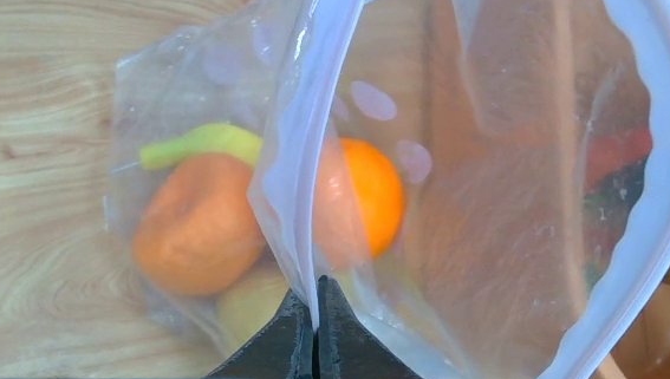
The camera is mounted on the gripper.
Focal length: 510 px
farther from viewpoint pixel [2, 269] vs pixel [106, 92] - Pixel [106, 92]
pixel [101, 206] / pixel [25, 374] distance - 10.6 centimeters
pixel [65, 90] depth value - 32.1 centimeters
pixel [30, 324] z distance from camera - 28.3 centimeters
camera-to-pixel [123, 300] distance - 30.4 centimeters
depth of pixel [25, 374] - 27.6 centimeters
